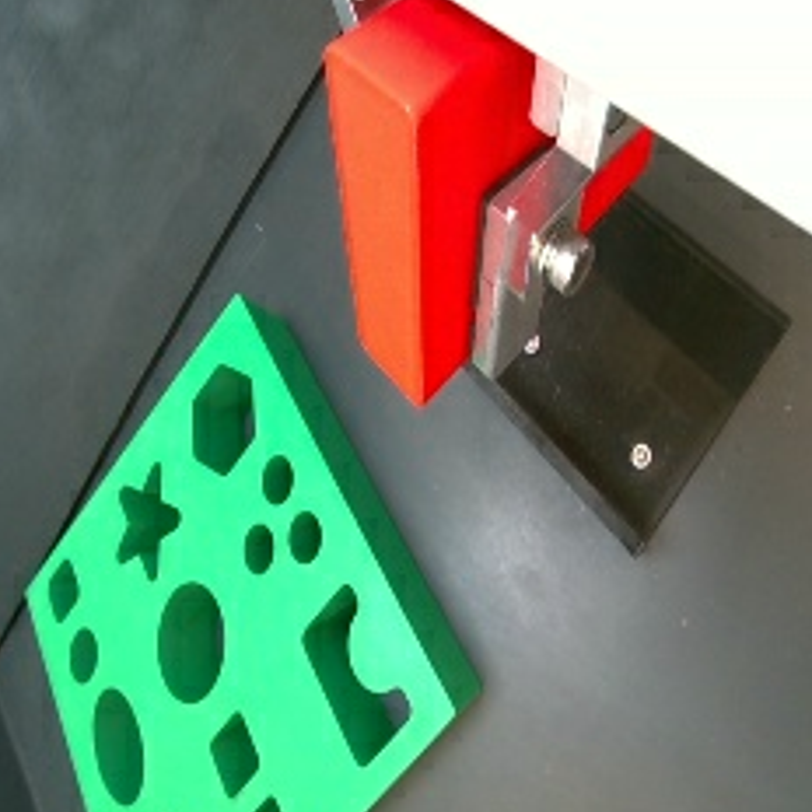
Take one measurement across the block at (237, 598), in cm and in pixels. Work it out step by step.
Real size ~ 24.3 cm
Endpoints: (57, 697), (386, 518)
Size in the image = sqrt((386 - 57)**2 + (697 - 518)**2) = 375 px
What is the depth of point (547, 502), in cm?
30.8
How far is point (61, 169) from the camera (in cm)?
37.4
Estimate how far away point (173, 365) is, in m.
0.426
